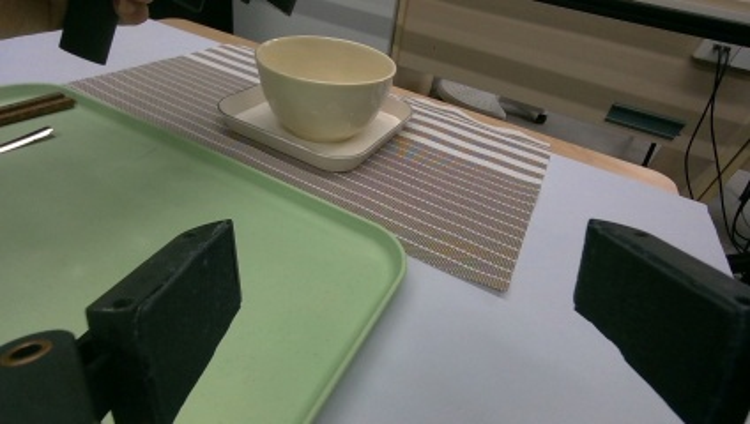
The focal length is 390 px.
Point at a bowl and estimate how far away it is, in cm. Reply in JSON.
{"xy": [326, 115], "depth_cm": 30.8}
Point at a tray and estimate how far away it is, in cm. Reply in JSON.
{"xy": [115, 184], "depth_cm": 26.3}
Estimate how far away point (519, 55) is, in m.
1.28
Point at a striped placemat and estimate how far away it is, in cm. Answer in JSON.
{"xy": [446, 186], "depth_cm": 32.4}
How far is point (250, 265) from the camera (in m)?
0.22
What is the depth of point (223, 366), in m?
0.17
